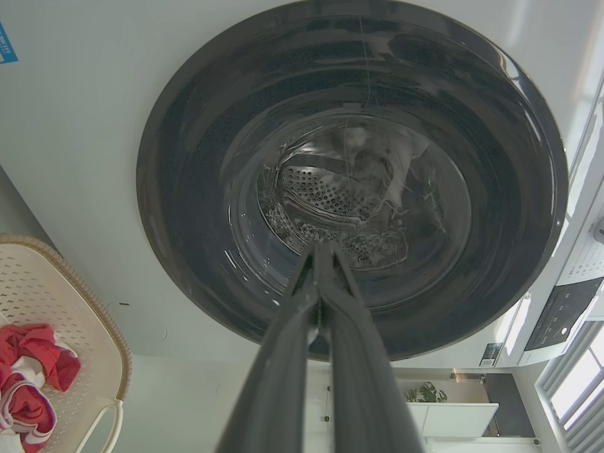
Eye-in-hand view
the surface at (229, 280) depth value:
45.6cm
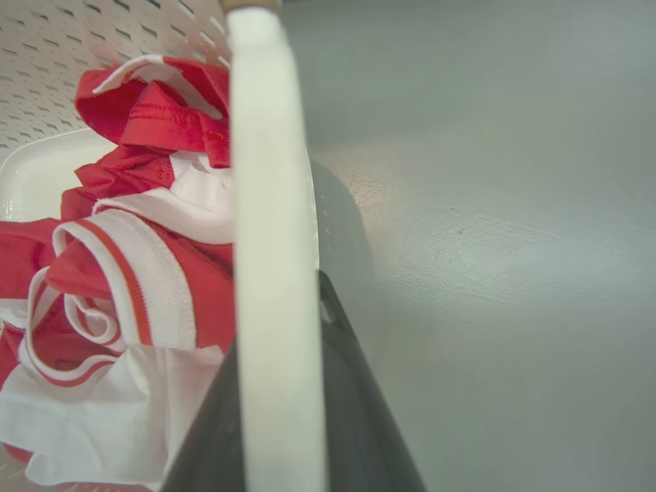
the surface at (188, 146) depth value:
15.1cm
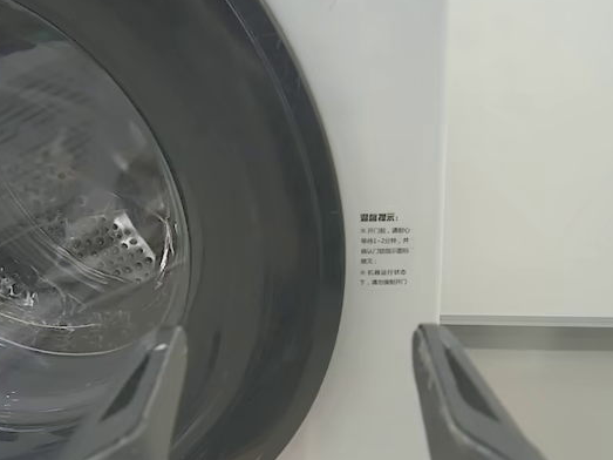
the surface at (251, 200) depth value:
34.9cm
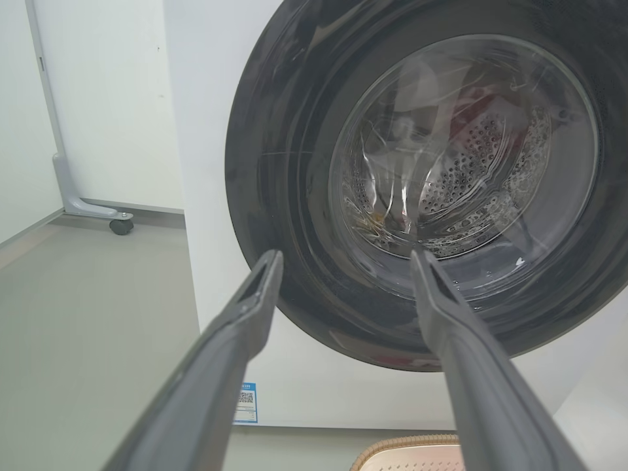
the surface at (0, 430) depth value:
49.2cm
